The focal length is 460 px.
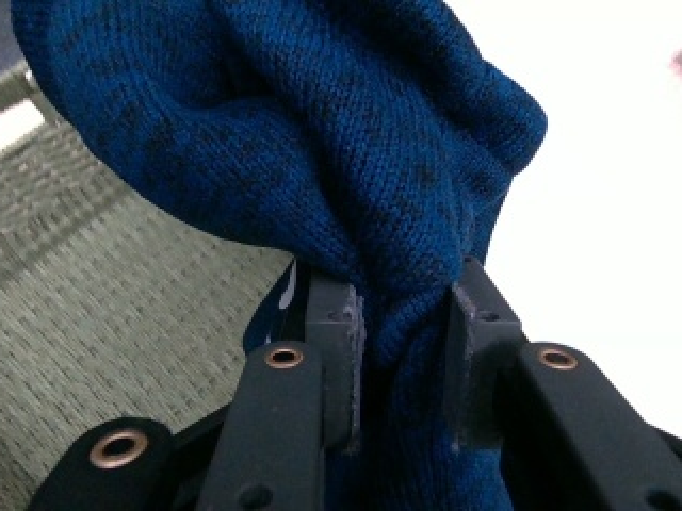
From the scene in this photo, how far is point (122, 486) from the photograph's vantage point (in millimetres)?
52

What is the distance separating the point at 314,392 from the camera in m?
0.064

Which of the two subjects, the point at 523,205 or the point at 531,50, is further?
the point at 531,50

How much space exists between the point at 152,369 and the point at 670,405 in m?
0.381

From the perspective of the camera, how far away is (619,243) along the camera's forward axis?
379 mm

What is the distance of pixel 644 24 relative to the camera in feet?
1.513

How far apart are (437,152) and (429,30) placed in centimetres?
2.3

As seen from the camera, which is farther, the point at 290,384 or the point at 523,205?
the point at 523,205

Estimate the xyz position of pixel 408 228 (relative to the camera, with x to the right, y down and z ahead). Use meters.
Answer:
(0.013, -0.005, 0.086)

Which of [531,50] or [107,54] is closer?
[107,54]

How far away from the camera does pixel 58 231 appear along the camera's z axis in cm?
35.5

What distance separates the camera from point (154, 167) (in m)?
0.090

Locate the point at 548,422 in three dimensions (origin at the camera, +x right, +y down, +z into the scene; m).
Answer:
(0.027, 0.022, 0.060)

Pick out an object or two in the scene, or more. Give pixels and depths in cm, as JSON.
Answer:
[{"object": "knit", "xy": [327, 137], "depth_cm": 8.7}]

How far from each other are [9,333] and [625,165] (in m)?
0.511

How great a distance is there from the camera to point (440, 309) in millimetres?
92

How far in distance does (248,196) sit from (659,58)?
52.3 cm

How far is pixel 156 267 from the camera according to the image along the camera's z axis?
34.9 centimetres
